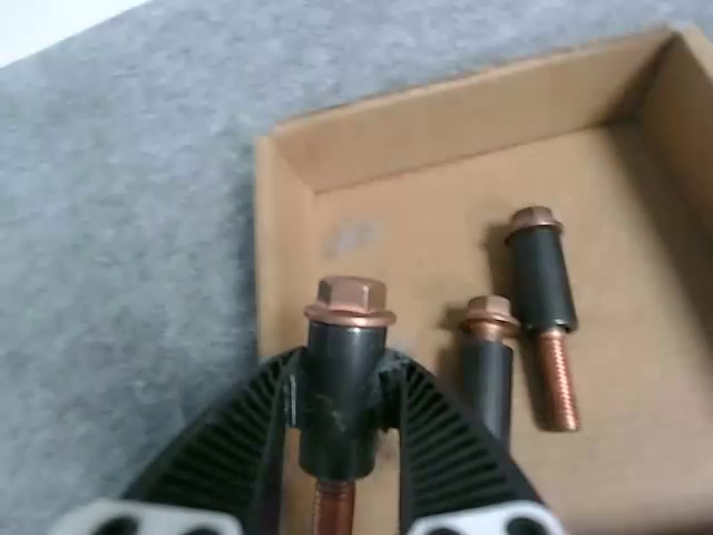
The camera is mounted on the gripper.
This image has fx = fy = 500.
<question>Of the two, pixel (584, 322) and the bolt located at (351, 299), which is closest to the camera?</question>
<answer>bolt located at (351, 299)</answer>
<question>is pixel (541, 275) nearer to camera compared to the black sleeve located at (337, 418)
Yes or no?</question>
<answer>No</answer>
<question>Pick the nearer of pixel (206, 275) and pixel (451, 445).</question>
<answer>pixel (451, 445)</answer>
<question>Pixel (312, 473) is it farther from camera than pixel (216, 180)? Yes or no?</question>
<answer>No</answer>
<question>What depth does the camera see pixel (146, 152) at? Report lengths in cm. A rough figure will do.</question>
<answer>27</answer>
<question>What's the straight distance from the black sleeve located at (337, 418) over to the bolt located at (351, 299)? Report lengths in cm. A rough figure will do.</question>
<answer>3</answer>
